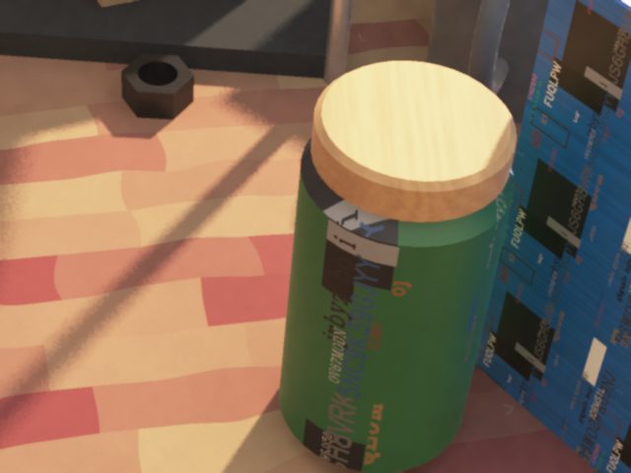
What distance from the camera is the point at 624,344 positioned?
1.477ft

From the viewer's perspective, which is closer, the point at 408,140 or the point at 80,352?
the point at 408,140

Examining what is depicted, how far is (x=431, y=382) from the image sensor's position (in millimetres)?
447

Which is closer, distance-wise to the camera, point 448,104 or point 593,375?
point 448,104

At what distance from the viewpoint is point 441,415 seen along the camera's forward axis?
0.464 m

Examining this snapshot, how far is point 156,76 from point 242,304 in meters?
0.129

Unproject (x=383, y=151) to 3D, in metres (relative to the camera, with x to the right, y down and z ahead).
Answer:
(0.018, -0.023, 0.401)

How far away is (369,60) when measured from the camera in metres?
0.643

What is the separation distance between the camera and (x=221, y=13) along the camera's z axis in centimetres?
63.9

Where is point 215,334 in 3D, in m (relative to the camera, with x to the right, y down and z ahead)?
(-0.035, 0.034, 0.519)

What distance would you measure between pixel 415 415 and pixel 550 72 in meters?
0.113

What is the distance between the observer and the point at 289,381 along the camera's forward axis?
471 millimetres

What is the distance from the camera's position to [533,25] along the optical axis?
0.586 m

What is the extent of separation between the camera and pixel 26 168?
57.5 cm

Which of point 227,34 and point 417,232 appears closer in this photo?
point 417,232

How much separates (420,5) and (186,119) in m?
0.137

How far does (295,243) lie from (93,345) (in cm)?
10.7
